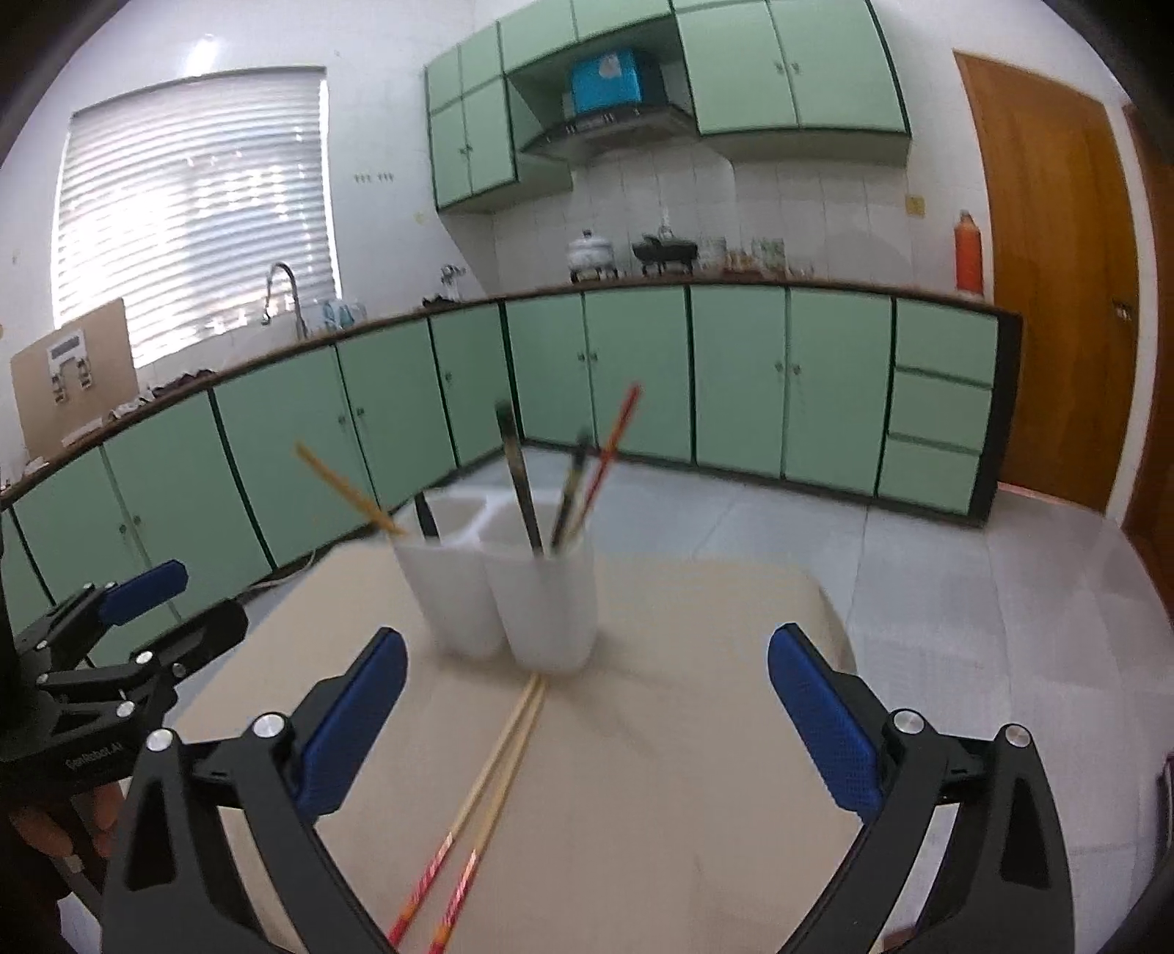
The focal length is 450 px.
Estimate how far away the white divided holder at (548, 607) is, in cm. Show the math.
Physical size ≈ 7.2 cm
Opposite edges: (493, 595), (593, 572)
Size in pixels = √((593 − 493)² + (595 − 572)²) = 103 px
Depth = focal length × physical size ÷ size in pixels = 450 × 7.2 ÷ 103 = 31.5 cm
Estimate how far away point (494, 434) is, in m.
2.156
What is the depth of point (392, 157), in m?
1.755
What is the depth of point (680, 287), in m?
1.493
